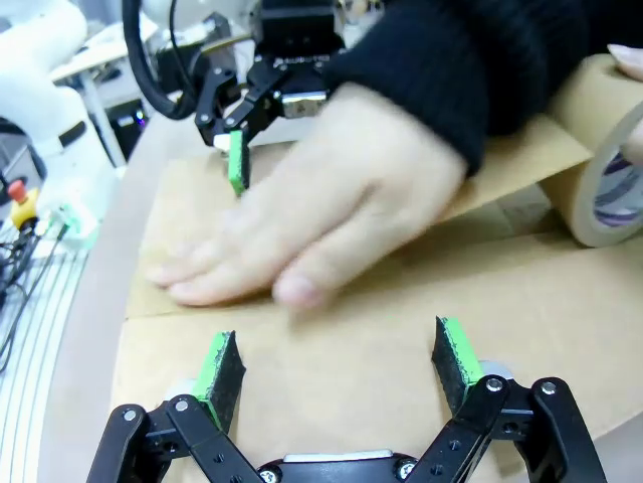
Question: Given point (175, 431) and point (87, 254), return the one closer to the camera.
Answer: point (175, 431)

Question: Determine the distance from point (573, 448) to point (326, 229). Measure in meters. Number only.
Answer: 0.121

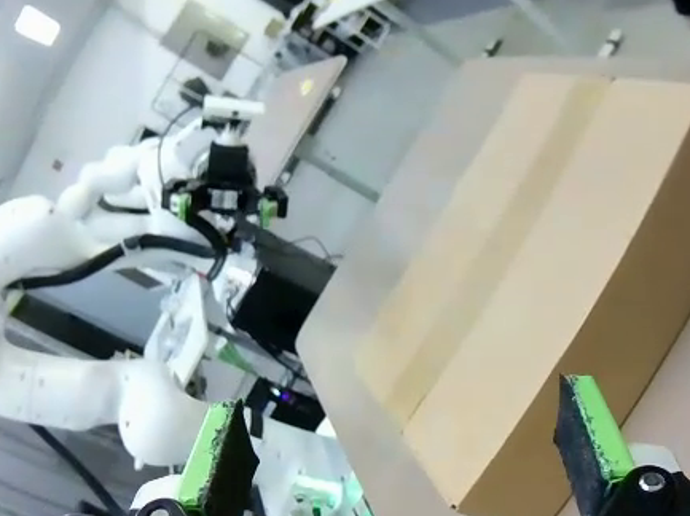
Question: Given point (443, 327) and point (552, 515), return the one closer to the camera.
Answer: point (552, 515)

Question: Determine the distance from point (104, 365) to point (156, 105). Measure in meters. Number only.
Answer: 4.876

